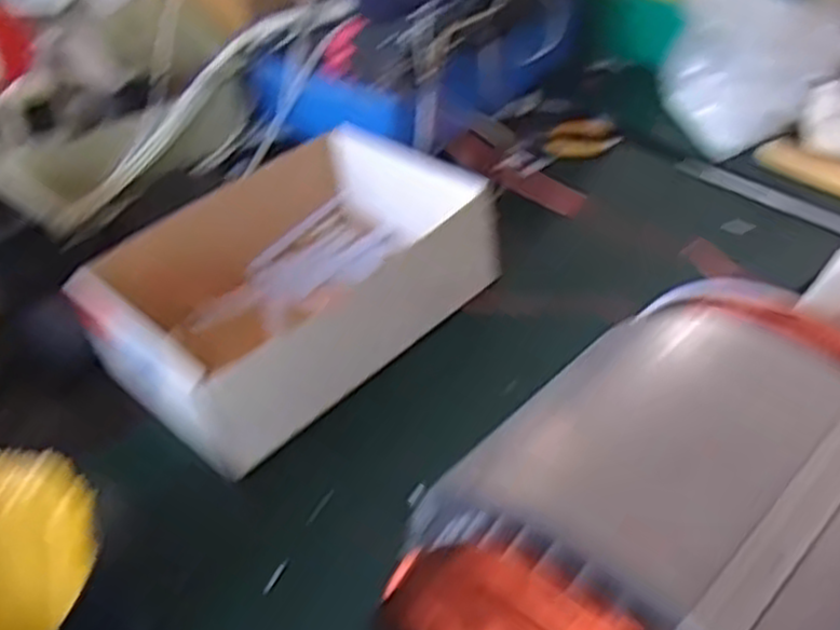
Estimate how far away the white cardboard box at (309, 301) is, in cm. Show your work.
Edge pixels: (146, 409), (458, 166)
True size across the line of sight ≈ 28.0 cm
Size in the image = sqrt((458 - 146)^2 + (409 - 166)^2) = 395 px
Focal length ≈ 800 px
Depth = focal length * true size / size in the image = 800 * 28.0 / 395 = 56.7 cm
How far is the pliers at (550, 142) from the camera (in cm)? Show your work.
Edge pixels: (493, 168), (620, 134)
True size across the line of sight ≈ 12.0 cm
Size in the image = sqrt((620 - 493)^2 + (168 - 134)^2) = 131 px
Depth = focal length * true size / size in the image = 800 * 12.0 / 131 = 73.3 cm
